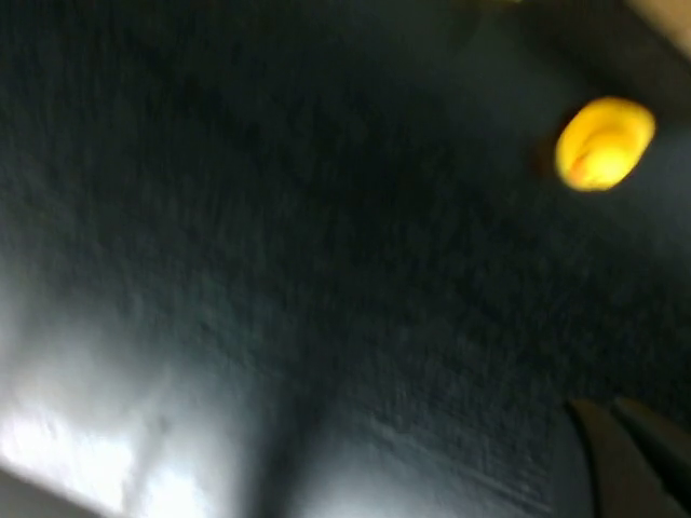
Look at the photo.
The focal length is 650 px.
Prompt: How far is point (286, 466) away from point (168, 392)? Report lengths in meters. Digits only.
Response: 0.091

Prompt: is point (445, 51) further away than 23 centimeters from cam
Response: yep

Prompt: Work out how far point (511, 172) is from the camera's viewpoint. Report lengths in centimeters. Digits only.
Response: 40.4

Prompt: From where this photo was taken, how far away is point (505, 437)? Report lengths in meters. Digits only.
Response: 0.447

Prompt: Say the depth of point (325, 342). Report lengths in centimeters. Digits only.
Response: 40.7

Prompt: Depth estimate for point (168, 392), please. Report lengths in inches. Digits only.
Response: 15.7

